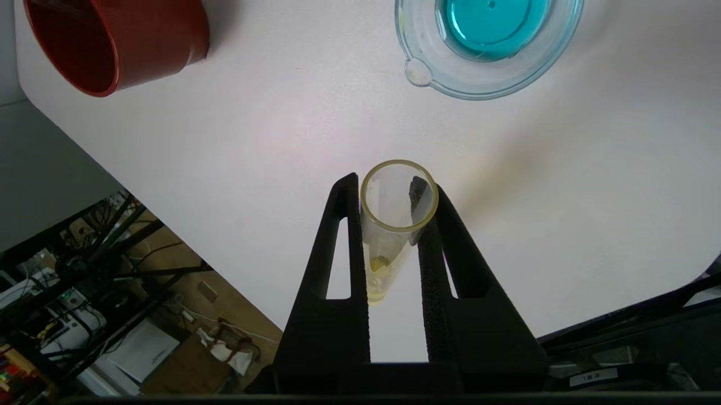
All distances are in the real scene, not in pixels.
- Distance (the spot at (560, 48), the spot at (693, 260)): 0.17 metres.
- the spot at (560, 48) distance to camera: 0.18 metres.
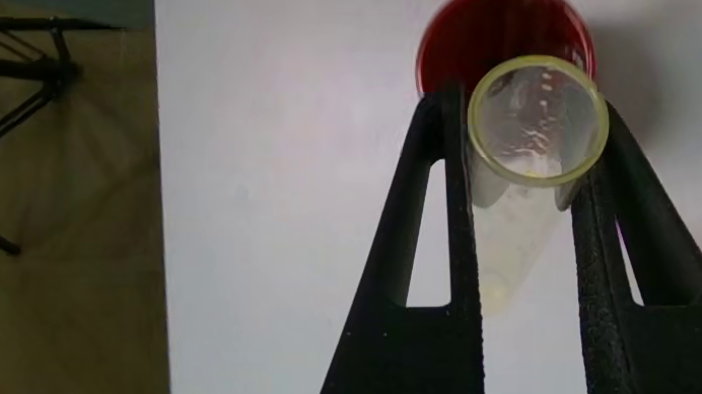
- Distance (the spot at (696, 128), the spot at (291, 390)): 0.30 metres.
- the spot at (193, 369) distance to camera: 0.48 metres.
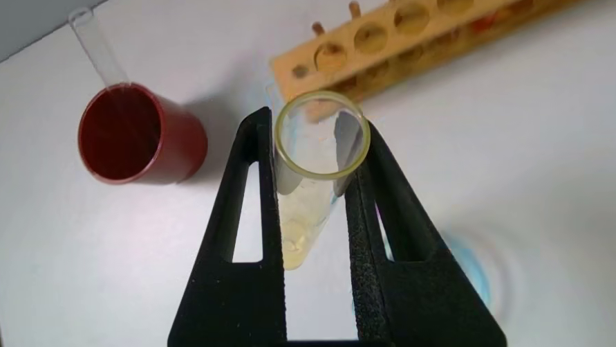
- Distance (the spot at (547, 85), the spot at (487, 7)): 0.11 metres.
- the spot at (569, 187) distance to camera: 0.35 metres.
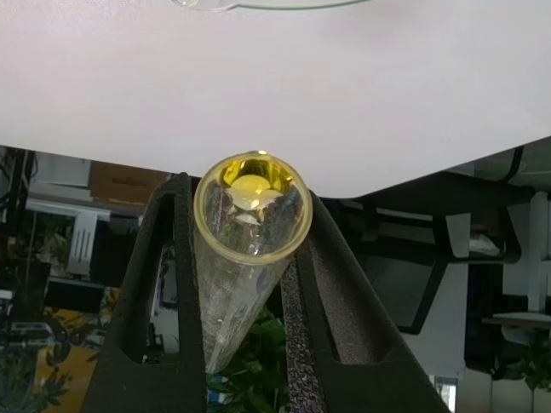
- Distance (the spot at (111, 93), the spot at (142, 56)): 0.06 metres.
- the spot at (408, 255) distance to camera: 2.11 metres.
